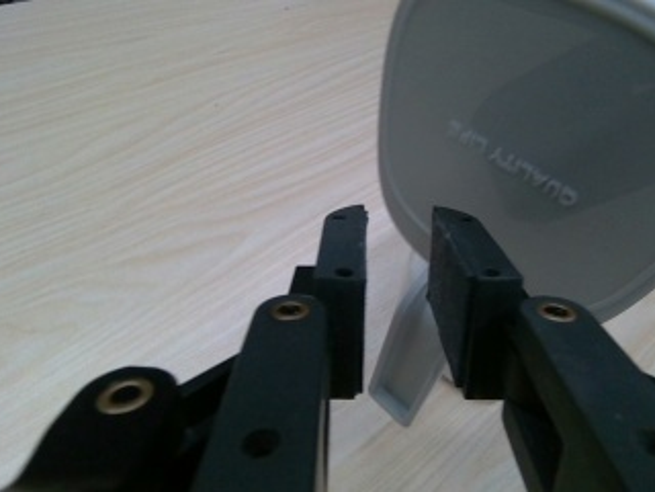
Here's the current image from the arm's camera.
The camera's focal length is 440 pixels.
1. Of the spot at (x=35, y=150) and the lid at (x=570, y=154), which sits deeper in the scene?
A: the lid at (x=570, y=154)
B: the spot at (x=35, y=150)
B: the spot at (x=35, y=150)
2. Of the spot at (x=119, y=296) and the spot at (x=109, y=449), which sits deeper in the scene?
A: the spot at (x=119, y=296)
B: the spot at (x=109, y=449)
A: the spot at (x=119, y=296)
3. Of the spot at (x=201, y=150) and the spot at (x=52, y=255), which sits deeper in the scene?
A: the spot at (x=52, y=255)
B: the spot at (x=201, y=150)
B: the spot at (x=201, y=150)
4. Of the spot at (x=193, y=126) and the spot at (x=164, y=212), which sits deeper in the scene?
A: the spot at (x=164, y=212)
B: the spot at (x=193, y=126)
B: the spot at (x=193, y=126)
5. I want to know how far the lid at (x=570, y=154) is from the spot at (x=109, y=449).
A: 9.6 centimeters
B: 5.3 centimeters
A: 9.6 centimeters
